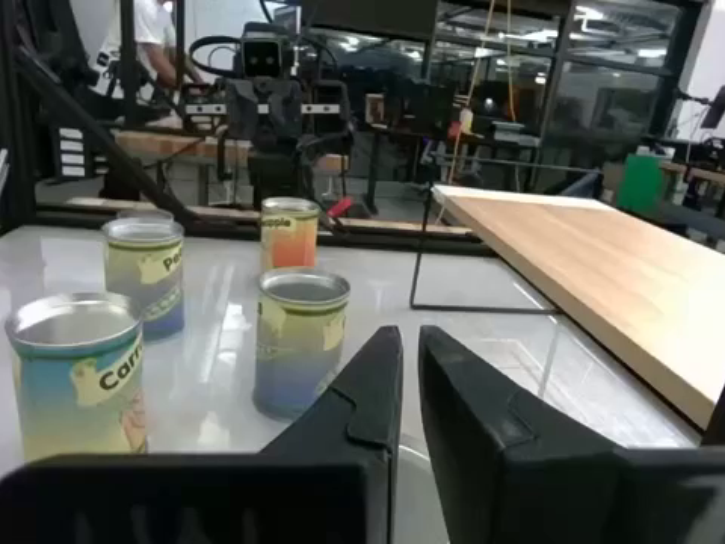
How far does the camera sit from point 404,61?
414.1 centimetres

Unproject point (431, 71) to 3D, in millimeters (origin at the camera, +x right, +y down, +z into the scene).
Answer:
(584, -1700, 4148)

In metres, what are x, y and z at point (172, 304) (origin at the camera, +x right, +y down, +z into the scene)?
(-0.182, 0.031, 0.475)

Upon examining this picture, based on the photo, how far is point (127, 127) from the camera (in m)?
1.927

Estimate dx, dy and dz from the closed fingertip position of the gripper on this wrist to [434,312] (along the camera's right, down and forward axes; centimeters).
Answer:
(8.0, 3.3, 52.5)

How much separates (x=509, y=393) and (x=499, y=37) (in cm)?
466.3

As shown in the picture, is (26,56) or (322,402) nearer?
(322,402)

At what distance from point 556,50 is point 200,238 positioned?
14.073 feet

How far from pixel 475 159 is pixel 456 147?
0.206 meters

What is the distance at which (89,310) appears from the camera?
11.64 inches

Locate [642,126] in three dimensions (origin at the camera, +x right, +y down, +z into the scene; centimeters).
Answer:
(262.3, -136.5, 450.3)

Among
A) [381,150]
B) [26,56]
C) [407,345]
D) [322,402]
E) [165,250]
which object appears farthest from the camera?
[381,150]

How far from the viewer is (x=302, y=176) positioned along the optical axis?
713mm

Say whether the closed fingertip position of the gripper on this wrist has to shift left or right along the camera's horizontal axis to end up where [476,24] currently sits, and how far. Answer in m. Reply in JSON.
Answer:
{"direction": "right", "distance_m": 0.948}

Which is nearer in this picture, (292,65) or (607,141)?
(292,65)

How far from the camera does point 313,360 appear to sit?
0.371 metres

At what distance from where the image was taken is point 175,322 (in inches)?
19.53

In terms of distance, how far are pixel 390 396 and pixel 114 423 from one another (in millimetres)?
280

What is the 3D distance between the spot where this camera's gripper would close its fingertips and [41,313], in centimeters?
26.0

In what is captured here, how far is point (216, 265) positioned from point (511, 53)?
4200 millimetres

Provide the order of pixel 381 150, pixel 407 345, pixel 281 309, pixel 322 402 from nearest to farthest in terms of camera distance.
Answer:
pixel 322 402, pixel 281 309, pixel 407 345, pixel 381 150

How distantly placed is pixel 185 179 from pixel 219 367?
1539 mm

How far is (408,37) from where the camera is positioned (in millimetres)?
4084

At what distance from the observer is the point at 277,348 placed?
36.8 cm

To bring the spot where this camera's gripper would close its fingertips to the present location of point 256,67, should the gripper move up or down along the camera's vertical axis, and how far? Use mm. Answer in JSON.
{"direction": "up", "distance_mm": 248}

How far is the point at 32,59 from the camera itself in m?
0.685
